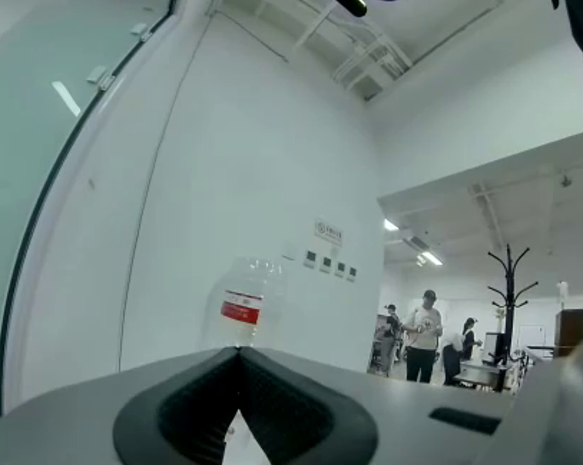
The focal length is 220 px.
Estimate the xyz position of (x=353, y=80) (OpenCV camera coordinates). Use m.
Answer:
(0.668, -1.490, 1.955)

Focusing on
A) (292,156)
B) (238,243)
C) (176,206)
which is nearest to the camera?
(176,206)

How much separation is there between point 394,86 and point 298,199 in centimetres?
182.7

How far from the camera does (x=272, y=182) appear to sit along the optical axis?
1.185m

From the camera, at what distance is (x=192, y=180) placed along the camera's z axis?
0.898 metres

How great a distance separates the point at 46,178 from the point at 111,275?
425 mm

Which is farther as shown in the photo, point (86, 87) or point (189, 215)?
point (189, 215)

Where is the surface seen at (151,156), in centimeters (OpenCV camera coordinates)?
(-59.8, -34.9, 79.1)

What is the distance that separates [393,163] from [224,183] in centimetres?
154.7

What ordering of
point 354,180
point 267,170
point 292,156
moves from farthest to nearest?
point 354,180
point 292,156
point 267,170

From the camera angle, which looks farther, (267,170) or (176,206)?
(267,170)

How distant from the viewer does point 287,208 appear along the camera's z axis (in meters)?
1.215

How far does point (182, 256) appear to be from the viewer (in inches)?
32.10

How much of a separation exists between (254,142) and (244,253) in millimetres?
634

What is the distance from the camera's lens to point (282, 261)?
3.717 feet

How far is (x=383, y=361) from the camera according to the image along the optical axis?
4300mm

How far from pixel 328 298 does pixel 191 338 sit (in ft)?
2.719

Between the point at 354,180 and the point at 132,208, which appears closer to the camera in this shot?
the point at 132,208

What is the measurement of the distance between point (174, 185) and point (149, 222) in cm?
20.1

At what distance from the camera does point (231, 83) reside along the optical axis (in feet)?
3.767

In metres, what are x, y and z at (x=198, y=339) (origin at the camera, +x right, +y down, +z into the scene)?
(-0.379, 0.462, 0.791)

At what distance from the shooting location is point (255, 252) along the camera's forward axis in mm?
1039

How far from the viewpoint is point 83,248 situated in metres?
0.567
